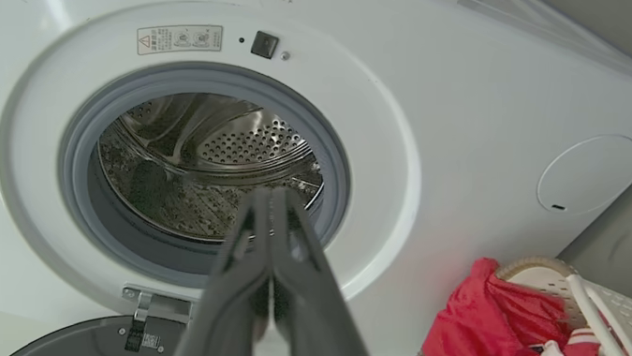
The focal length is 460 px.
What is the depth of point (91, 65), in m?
0.447
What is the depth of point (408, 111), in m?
0.455
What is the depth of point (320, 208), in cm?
56.1
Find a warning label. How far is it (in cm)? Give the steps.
Pixel: (178, 37)
Opposite edges: (136, 41), (221, 36)
Apparent span = √((221 - 136)² + (41 - 36)²) = 85 px
Real span ≈ 8.0 cm
Depth = focal length × real span / apparent span = 460 × 8.0 / 85 = 43.3 cm
